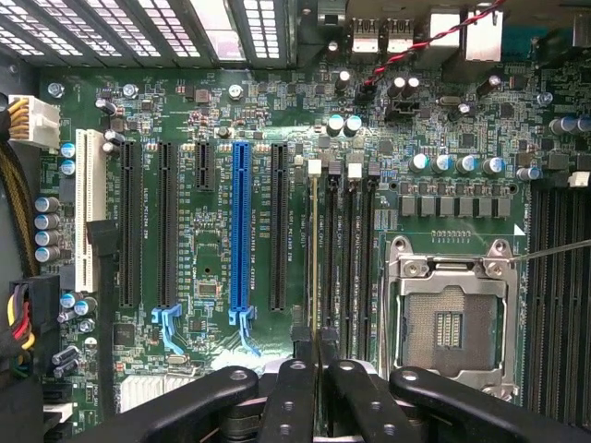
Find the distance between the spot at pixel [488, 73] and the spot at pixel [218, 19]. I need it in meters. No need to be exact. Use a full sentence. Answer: Measured point to point, the spot at pixel [488, 73] and the spot at pixel [218, 19] are 0.15 meters apart.
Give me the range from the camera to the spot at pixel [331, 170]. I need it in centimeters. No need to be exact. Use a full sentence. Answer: The estimated depth of the spot at pixel [331, 170] from the camera is 18 centimeters.
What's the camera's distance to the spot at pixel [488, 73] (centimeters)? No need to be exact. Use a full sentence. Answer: The spot at pixel [488, 73] has a depth from the camera of 20 centimeters.
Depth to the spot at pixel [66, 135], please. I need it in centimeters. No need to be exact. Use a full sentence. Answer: The estimated depth of the spot at pixel [66, 135] from the camera is 20 centimeters.
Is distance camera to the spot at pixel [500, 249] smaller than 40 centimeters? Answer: Yes.
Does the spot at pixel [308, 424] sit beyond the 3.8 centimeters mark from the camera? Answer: Yes.
